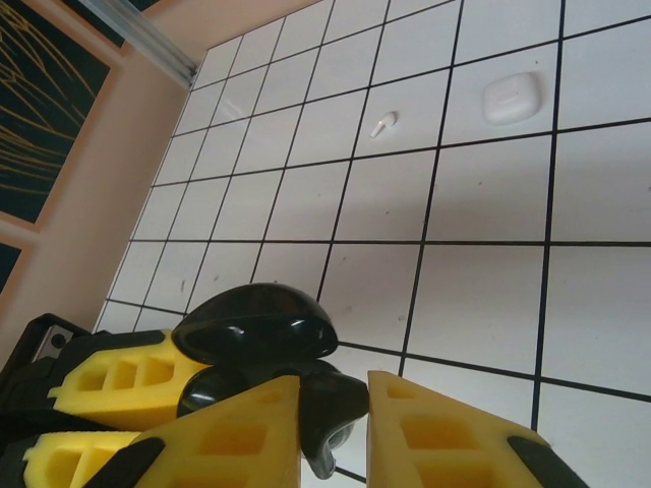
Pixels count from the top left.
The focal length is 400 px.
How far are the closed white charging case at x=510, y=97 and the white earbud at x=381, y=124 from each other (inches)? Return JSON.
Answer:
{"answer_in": 5.3}
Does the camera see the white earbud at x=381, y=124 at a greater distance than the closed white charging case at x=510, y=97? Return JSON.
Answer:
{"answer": true}
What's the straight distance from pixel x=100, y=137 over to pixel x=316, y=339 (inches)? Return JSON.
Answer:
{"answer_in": 29.1}
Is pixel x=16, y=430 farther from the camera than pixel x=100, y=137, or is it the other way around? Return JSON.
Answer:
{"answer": "pixel x=100, y=137"}
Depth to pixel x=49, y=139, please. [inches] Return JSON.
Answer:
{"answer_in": 25.0}
